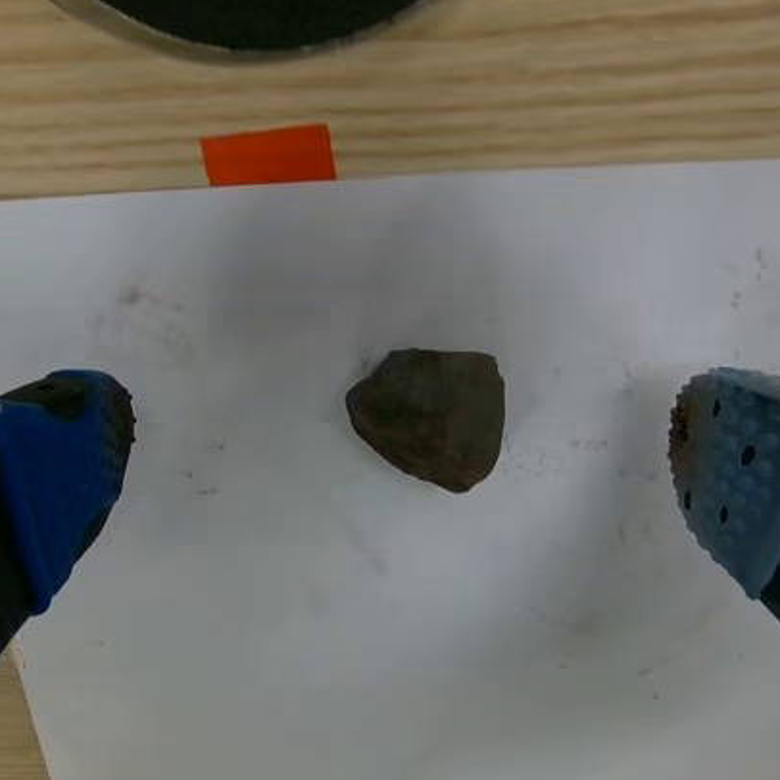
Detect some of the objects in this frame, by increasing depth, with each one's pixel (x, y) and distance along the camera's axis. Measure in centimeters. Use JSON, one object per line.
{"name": "orange tape piece", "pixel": [304, 152], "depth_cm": 11.5}
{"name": "dark brown rock", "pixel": [438, 417], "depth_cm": 11.7}

